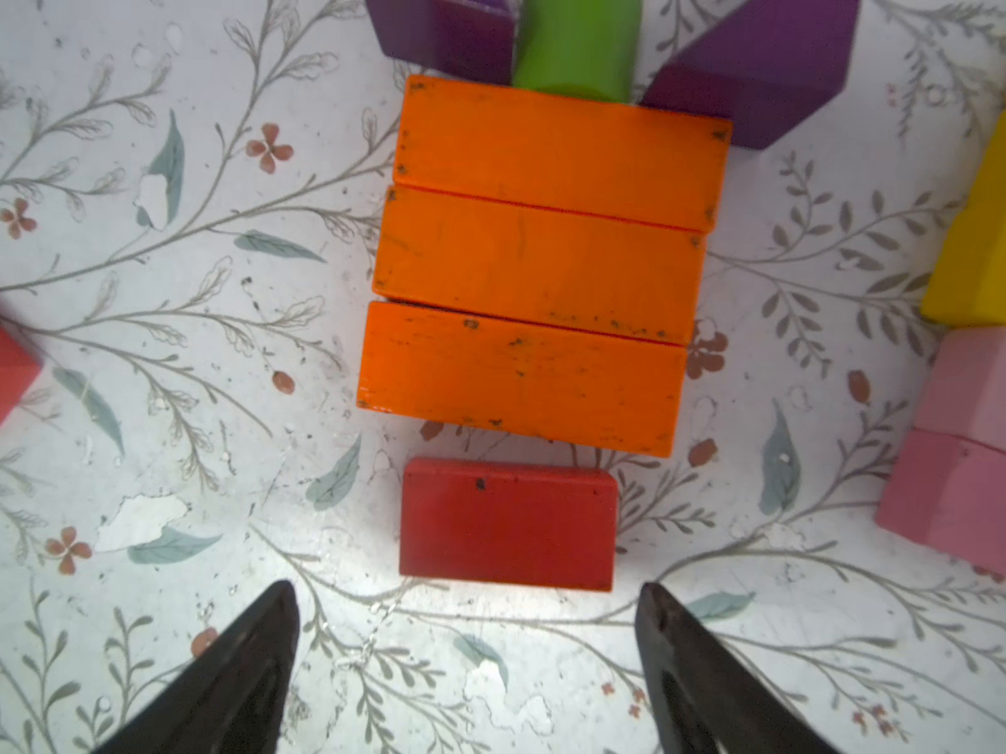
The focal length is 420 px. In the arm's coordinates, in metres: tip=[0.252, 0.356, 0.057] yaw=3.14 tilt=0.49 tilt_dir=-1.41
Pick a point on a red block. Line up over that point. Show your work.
Red block: at (495, 522)
Where the gripper would land: (477, 564)
Error right in the picture ≈ 0.005 m
Error up in the picture ≈ 0.011 m
Picture right, in the arm's axes = (cos(yaw), sin(yaw)) = (cos(3.14), sin(3.14)) = (-1.000, 0.002)
Picture up, in the arm's axes = (-sin(yaw), cos(yaw)) = (-0.002, -1.000)
Move = error right × picture right + error up × picture up = 0.005 × (-1.000, 0.002) + 0.011 × (-0.002, -1.000) = (-0.005, -0.011) m
Goal = tip + move = (0.252, 0.356) + (-0.005, -0.011) = (0.247, 0.345) m
Length of the move = √((-0.005)² + (-0.011)²) = 0.012 m
Lined up before the move (within 0.02 m)? 0.012 < 0.02, so yes
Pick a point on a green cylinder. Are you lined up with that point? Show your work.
Green cylinder: at (575, 58)
Where the gripper would land: (477, 564)
Error right in the picture ≈ 0.025 m
Error up in the picture ≈ 0.128 m
Picture right, in the arm's axes = (cos(yaw), sin(yaw)) = (cos(3.14), sin(3.14)) = (-1.000, 0.002)
Picture up, in the arm's axes = (-sin(yaw), cos(yaw)) = (-0.002, -1.000)
Move = error right × picture right + error up × picture up = 0.025 × (-1.000, 0.002) + 0.128 × (-0.002, -1.000) = (-0.025, -0.128) m
Goal = tip + move = (0.252, 0.356) + (-0.025, -0.128) = (0.227, 0.228) m
Length of the move = √((-0.025)² + (-0.128)²) = 0.130 m
Lined up (within 0.02 m)? 0.130 ≥ 0.02, so no
